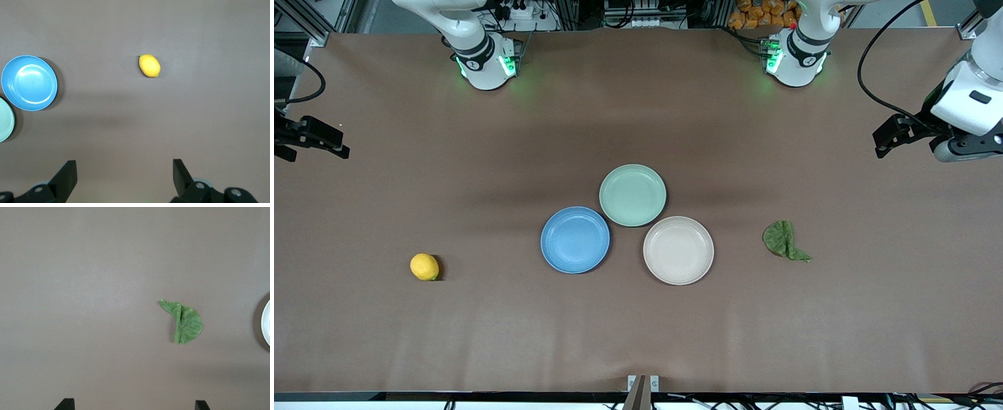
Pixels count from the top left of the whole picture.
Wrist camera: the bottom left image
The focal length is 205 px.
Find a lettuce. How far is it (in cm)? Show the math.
Position in the image: (184, 321)
Endpoints: (176, 301), (191, 340)
Apparent span = sqrt((191 - 176)^2 + (340 - 301)^2) = 42 px
True span ≈ 11.8 cm
Depth = focal length * true span / apparent span = 205 * 11.8 / 42 = 57.6 cm
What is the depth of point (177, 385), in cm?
61.1
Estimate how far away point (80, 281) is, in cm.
60.5
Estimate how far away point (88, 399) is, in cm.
64.2
